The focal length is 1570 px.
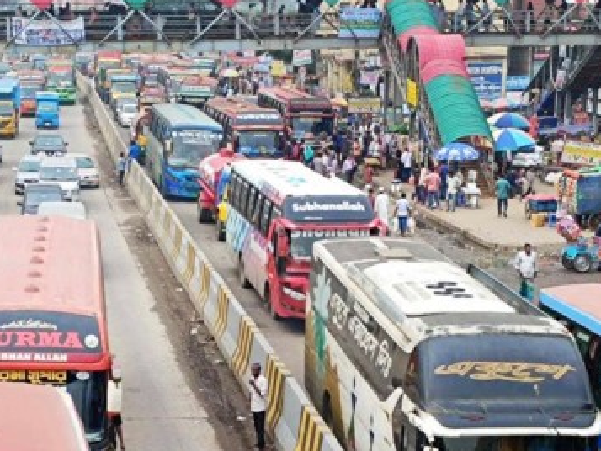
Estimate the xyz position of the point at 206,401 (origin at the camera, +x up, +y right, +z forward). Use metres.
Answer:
(-2.80, -1.50, 24.80)

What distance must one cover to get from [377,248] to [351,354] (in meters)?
2.56

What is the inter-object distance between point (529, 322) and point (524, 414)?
4.41ft

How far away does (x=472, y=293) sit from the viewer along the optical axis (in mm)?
18378

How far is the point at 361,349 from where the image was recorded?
19331 mm

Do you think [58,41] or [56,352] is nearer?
[56,352]

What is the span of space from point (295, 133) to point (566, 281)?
1009 inches

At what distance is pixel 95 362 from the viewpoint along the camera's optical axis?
709 inches

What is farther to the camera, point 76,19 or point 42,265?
point 76,19

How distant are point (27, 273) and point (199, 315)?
10322 millimetres

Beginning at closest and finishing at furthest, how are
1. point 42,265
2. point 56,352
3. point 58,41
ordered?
point 56,352 → point 42,265 → point 58,41

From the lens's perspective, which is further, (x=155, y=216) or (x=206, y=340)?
(x=155, y=216)

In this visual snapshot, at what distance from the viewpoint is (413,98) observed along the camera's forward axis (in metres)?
56.4

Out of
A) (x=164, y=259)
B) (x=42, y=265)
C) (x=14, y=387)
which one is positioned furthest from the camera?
(x=164, y=259)

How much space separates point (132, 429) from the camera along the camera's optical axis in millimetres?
22896

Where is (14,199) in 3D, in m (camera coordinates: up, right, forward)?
(0.86, -9.43, 51.28)

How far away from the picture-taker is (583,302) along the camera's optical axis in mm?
19095

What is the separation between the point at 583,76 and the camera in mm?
68113

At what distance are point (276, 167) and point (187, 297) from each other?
3.56 metres

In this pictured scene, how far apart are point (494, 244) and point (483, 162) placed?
11.4 metres

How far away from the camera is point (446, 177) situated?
159 feet

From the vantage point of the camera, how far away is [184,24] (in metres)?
59.4

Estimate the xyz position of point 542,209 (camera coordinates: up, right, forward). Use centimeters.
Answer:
(45, 685, 4460)
